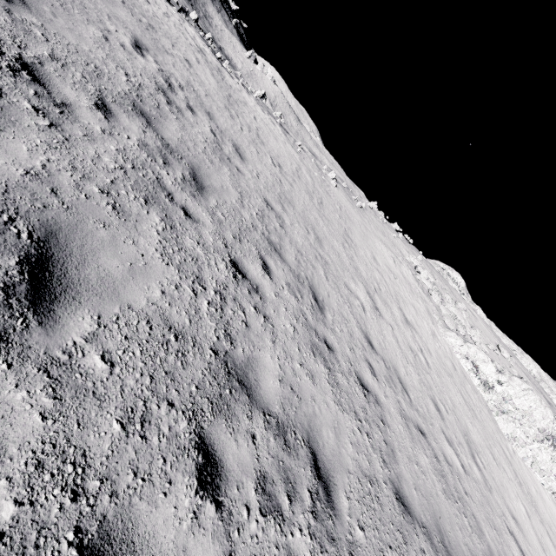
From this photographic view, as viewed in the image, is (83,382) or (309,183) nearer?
(83,382)

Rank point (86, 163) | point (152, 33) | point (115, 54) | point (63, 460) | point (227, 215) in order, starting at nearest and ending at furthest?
1. point (63, 460)
2. point (86, 163)
3. point (227, 215)
4. point (115, 54)
5. point (152, 33)

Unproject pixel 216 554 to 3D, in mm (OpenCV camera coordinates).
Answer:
(-522, 2358, 2369)

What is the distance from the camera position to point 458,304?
21.6 metres

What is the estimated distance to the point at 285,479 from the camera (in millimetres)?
3400

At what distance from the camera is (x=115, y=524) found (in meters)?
1.97

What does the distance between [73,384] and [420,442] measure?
8.17 metres

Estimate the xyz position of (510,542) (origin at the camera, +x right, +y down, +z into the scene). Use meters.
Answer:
(6.71, 7.63, 8.02)

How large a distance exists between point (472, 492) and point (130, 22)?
17738mm

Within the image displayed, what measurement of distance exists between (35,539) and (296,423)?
10.0ft

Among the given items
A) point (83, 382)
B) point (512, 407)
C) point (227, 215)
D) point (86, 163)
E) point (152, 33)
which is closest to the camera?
point (83, 382)

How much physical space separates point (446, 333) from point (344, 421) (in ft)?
45.0

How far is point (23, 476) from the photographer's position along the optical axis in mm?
1763

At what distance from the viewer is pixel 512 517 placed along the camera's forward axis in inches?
363

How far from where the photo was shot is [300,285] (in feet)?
23.4

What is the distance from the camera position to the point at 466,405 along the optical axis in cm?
1242

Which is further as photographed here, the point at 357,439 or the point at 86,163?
the point at 357,439

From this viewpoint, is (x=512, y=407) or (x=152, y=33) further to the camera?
(x=512, y=407)

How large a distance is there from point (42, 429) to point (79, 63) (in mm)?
6219

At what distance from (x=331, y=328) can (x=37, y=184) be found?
6.14 metres

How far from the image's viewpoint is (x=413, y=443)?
6.95 m

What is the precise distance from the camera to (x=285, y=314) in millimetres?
5719

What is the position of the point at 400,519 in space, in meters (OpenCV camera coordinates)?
(2.10, 4.13, 4.75)
